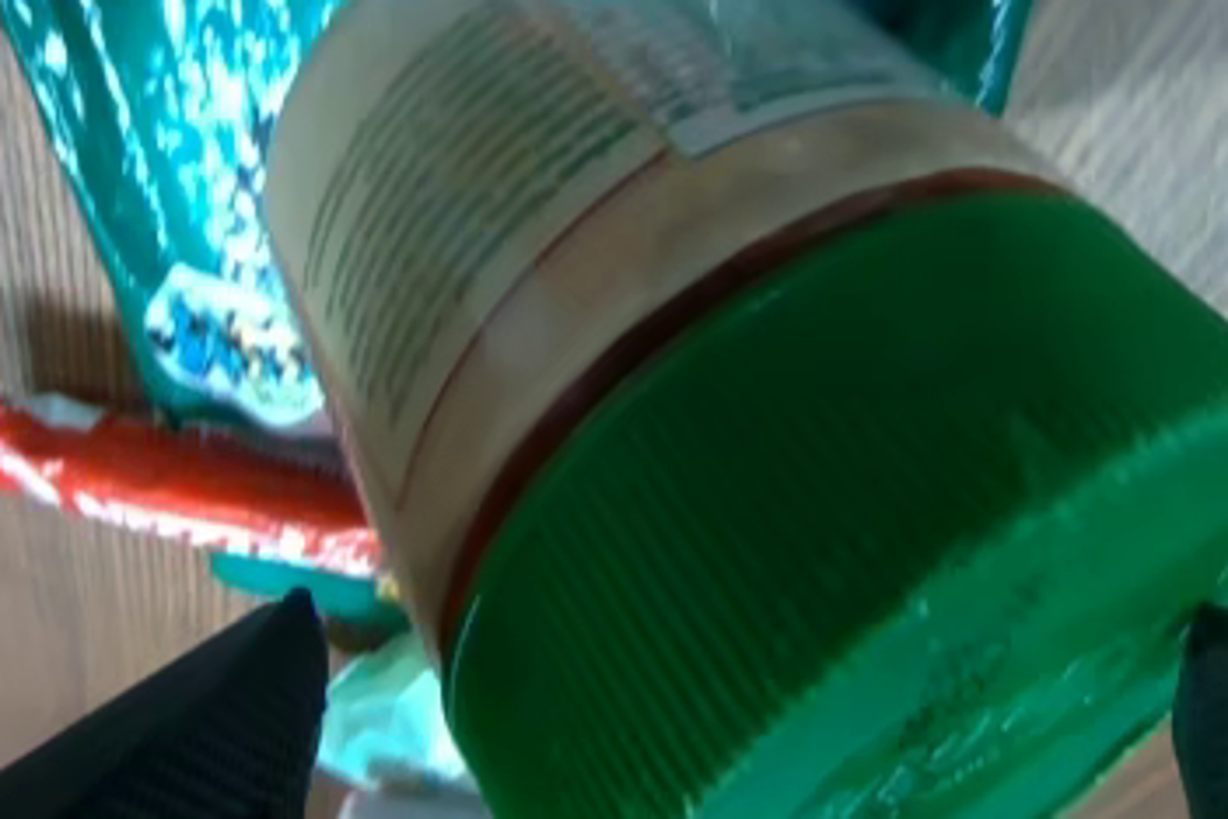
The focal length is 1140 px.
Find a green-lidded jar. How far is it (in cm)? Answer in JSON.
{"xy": [823, 453], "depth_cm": 7.0}
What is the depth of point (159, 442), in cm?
19.6
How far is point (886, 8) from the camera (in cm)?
13.5
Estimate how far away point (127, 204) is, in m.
0.169
